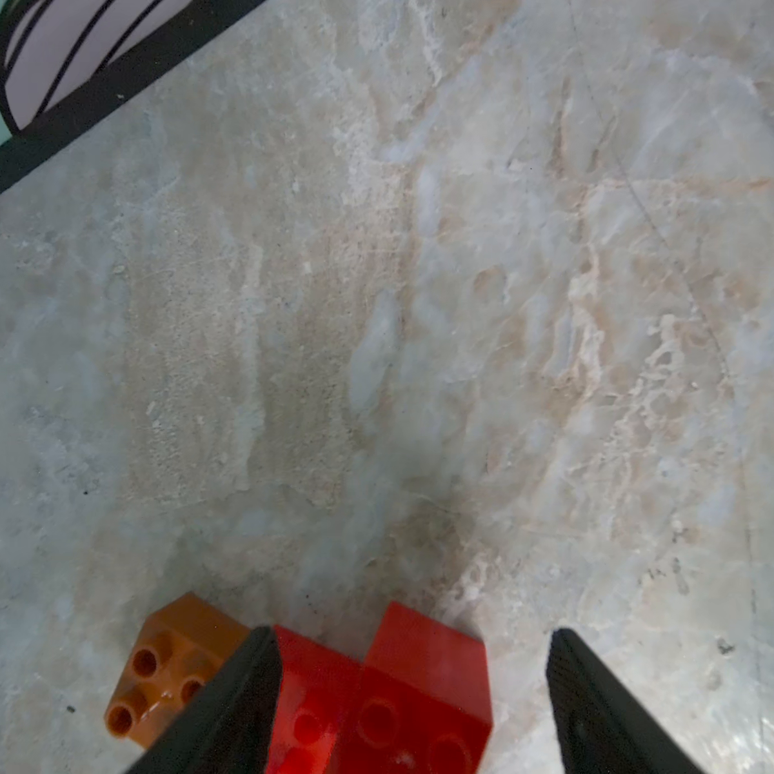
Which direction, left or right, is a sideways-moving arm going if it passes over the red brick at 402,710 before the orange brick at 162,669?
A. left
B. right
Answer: A
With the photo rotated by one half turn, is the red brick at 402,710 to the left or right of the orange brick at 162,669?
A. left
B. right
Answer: A
